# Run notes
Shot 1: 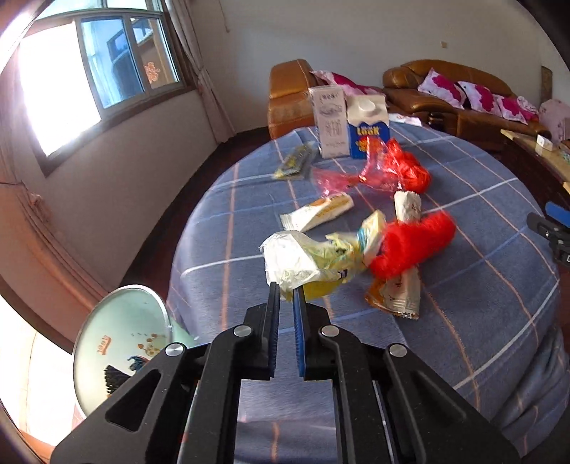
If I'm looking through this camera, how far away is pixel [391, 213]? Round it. It's about 25cm away.
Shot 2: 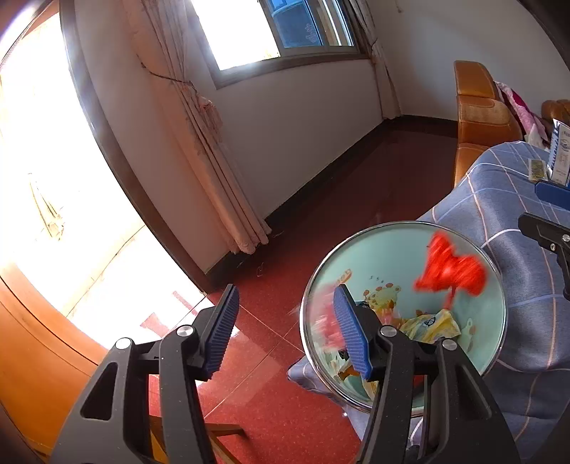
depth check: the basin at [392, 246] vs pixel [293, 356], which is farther Looks like pixel [293, 356].
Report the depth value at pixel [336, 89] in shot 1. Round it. 30cm from the camera.
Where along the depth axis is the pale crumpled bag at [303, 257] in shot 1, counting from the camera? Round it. It's 13cm away.
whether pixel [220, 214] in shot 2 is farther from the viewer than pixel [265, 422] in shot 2 yep
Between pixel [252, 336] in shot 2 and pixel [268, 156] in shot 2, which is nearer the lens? I'd say pixel [252, 336] in shot 2.
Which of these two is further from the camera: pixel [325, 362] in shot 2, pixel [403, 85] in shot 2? Pixel [403, 85] in shot 2 is further away.
